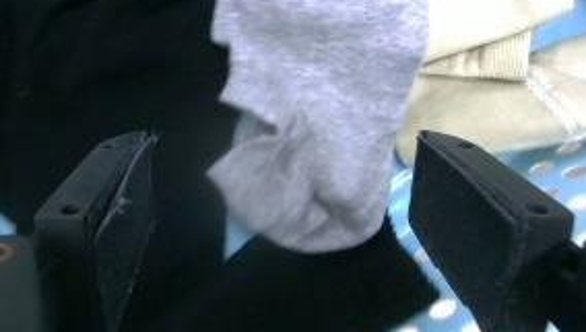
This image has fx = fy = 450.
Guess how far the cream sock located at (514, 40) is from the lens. 18.5 cm
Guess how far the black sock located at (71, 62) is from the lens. 14.7 cm
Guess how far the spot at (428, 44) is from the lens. 18.2 cm
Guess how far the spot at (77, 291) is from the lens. 6.8 cm
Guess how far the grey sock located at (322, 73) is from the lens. 17.9 cm
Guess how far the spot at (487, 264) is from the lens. 8.0 cm
